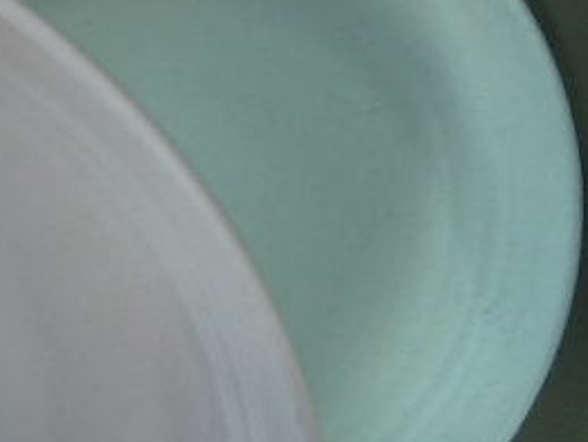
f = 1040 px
* **deeper of the white plate @ (350, 143) and pixel (59, 131):** the white plate @ (350, 143)
* **the white plate @ (350, 143) → pixel (253, 170) length:** 0.03 m
* **range to pixel (156, 71):** 0.28 m
* **pixel (264, 422) depth estimate:** 0.16 m
